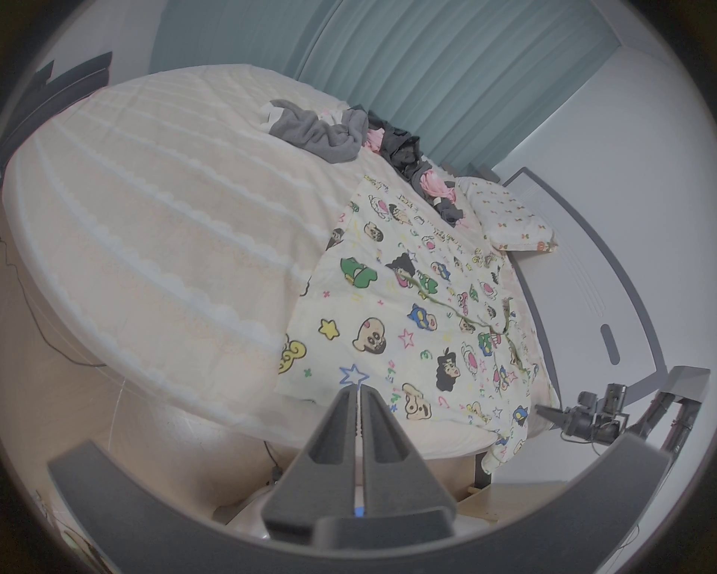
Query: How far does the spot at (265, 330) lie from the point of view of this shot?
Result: ~15.7 cm
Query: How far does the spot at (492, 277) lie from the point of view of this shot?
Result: ~46.6 cm
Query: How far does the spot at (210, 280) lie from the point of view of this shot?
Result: ~14.9 cm
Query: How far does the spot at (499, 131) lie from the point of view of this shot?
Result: ~104.1 cm
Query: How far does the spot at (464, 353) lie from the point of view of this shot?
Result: ~27.4 cm
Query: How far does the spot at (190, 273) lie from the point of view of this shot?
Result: ~14.1 cm
